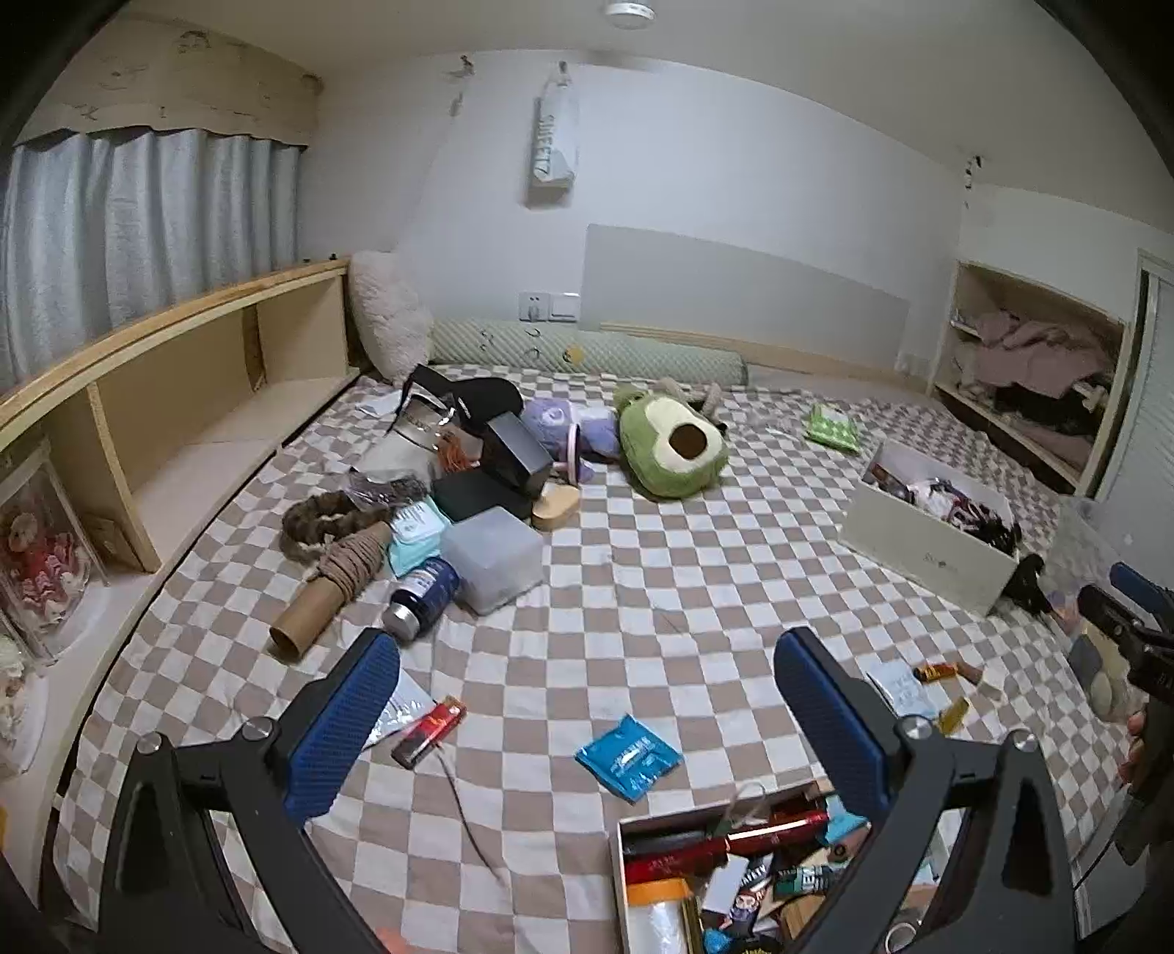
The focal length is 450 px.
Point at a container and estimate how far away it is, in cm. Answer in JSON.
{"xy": [495, 555], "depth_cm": 47.4}
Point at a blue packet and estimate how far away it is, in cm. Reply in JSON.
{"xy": [629, 756], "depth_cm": 33.3}
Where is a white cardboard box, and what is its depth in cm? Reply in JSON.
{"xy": [882, 528], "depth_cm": 58.4}
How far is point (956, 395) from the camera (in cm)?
124.6
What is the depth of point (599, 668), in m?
0.43
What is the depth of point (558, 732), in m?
0.36
